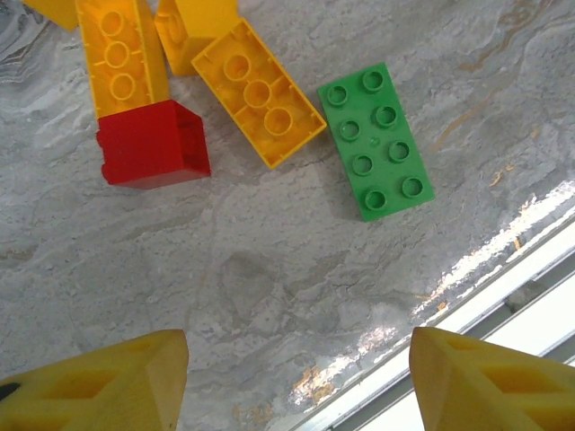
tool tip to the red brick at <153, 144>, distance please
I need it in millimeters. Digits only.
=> 112
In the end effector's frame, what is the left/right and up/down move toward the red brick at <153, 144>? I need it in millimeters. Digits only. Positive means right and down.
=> [-64, -33]
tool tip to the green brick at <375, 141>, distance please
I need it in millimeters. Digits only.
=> 95
